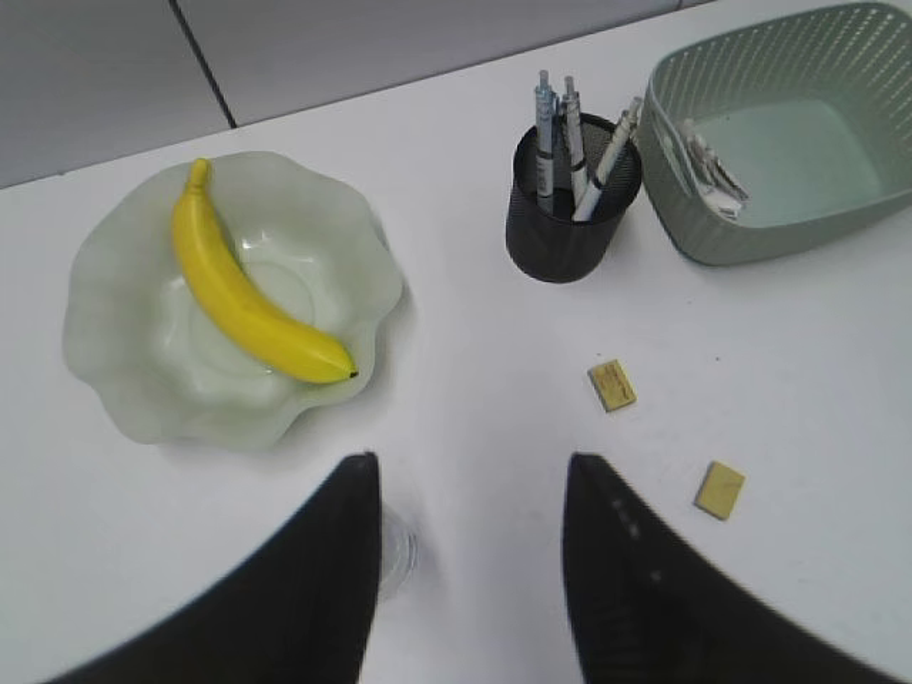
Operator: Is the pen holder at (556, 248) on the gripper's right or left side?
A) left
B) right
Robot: B
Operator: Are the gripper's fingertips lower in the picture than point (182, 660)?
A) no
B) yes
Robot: A
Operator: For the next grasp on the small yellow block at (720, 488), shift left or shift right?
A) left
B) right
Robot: B
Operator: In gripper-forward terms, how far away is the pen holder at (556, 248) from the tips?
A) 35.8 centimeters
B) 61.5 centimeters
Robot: A
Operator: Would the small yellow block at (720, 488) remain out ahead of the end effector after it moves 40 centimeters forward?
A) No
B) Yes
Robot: A
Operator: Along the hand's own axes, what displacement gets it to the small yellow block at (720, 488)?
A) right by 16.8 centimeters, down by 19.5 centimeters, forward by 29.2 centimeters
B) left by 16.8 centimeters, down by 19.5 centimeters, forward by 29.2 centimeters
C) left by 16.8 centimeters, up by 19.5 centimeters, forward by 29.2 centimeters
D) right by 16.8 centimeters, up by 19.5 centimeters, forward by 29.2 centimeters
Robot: A
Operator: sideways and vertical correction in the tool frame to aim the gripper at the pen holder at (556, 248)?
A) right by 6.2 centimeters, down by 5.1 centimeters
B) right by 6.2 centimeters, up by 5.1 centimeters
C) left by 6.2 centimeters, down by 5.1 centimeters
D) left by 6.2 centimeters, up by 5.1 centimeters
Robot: A
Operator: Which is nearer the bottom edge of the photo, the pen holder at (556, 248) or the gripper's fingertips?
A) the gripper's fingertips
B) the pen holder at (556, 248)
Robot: A
